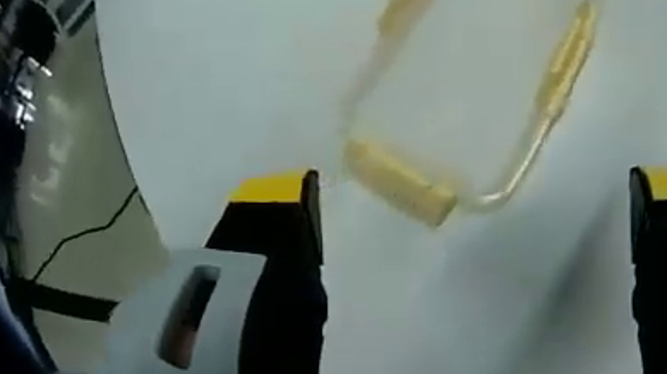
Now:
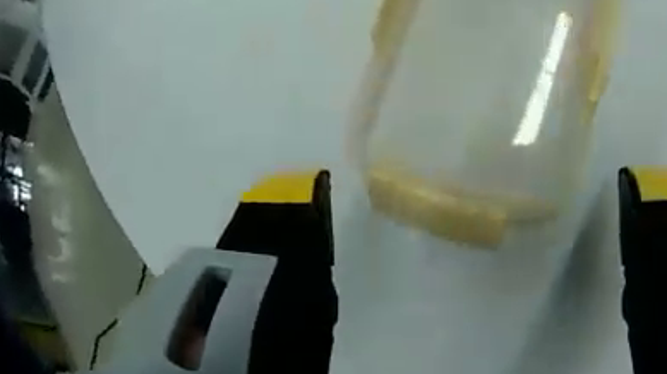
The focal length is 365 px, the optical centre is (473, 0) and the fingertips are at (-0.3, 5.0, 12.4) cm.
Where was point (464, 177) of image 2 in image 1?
[427, 156]
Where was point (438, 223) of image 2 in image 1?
[393, 190]
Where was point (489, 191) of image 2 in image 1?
[444, 171]
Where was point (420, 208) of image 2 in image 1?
[380, 172]
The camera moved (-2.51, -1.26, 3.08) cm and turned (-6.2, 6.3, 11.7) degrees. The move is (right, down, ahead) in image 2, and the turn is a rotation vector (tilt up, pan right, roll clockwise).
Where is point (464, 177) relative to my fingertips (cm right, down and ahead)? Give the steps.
Same point in image 1: (427, 156)
Lens distortion: large, but it has little effect on this depth
Corrected for the turn = (427, 156) rotated by (6.2, -6.3, -11.7) degrees = (417, 123)
Parallax in y = 123 - 177 = -54 px
Pixels from centre = 123 - 0 = 123 px
Depth = (focal length * move down - pixels from centre * move ahead) / parallax = (365 * (-1.26) - 123 * 3.08) / (-54) = (-459.9 - 378.84) / (-54) = -838.74 / (-54) = 15.5 cm
Right of the camera ≈ -0.4 cm
Down from the camera ≈ 8.2 cm
From the fingertips = (right, down, depth) - fingertips = (-0.4, 8.2, 15.5) - (-0.3, 5.0, 12.4) = (-0.1, 3.2, 3.1) cm
Between the fingers? no
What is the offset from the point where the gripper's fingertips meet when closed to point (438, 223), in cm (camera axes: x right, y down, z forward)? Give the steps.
Same point in image 1: (393, 190)
Lens distortion: too large to triangulate
Estimated depth ≈ 14.3 cm
Right of the camera ≈ -1.6 cm
Down from the camera ≈ 10.1 cm
From the fingertips = (right, down, depth) - fingertips = (-1.6, 10.1, 14.3) - (-0.3, 5.0, 12.4) = (-1.3, 5.1, 1.9) cm
Between the fingers? no
